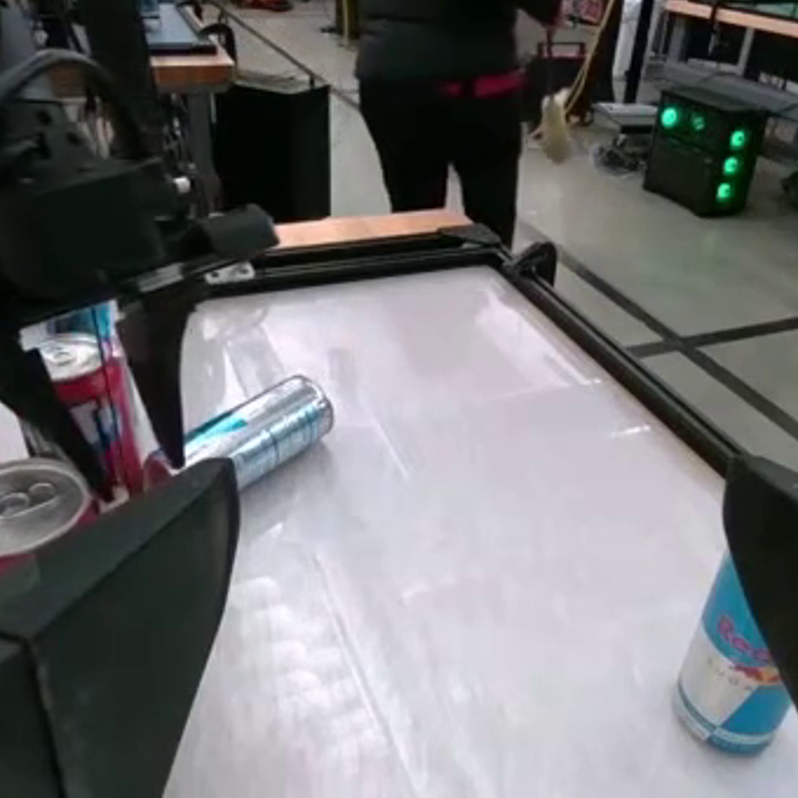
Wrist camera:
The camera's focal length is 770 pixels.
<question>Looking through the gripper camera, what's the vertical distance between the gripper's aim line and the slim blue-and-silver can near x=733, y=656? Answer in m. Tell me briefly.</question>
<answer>Looks like 0.193 metres down.</answer>
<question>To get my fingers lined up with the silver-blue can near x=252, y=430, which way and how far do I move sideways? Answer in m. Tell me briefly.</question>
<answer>Maybe 0.121 metres left.</answer>
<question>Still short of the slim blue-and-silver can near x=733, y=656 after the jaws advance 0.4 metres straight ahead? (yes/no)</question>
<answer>No.</answer>
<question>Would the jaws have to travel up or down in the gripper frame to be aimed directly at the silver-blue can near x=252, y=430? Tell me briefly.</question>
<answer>Shift down.</answer>
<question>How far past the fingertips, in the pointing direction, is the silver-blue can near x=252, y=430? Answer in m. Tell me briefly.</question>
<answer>Approx. 0.380 metres.</answer>
